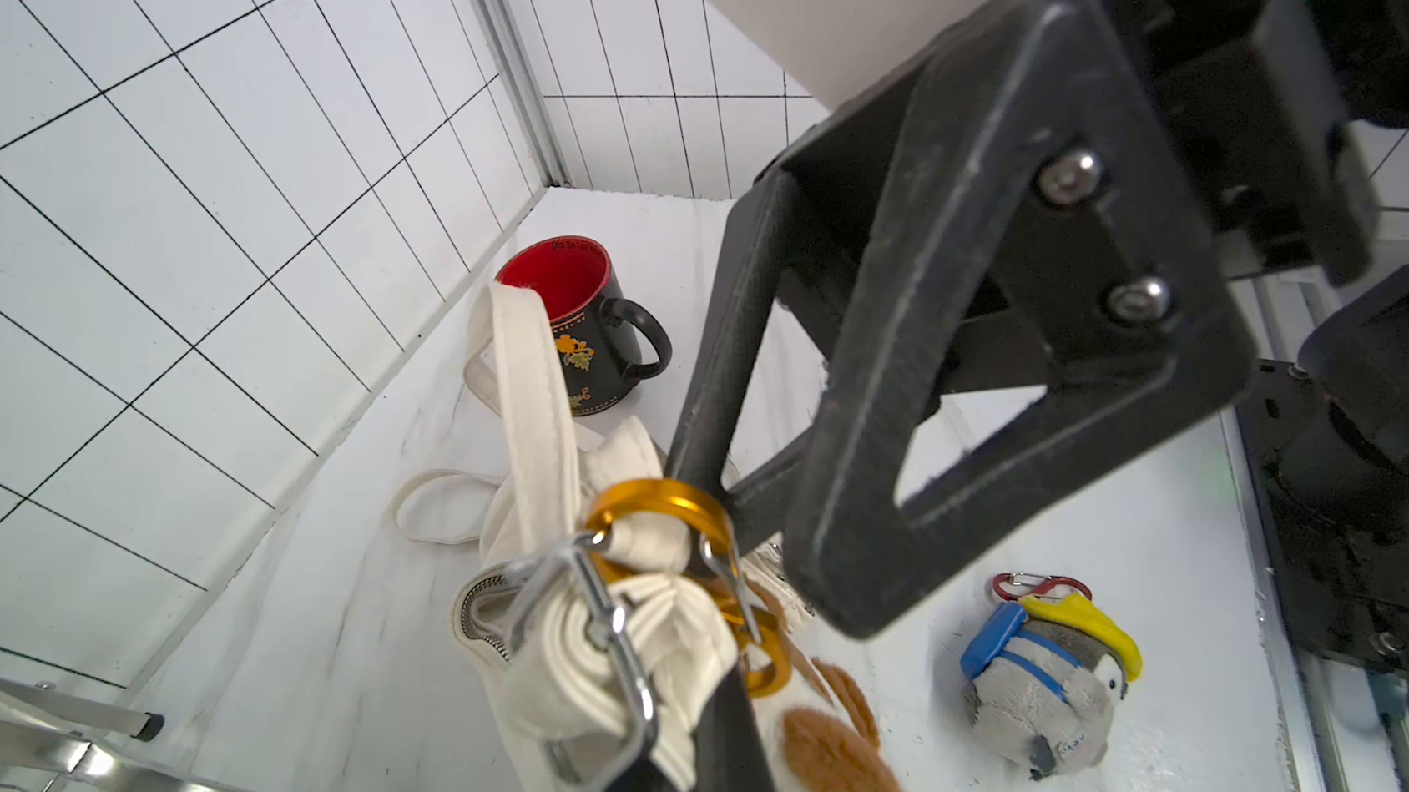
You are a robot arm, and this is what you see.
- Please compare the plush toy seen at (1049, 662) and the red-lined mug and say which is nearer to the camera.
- the plush toy
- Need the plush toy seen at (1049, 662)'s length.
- 8.4 cm
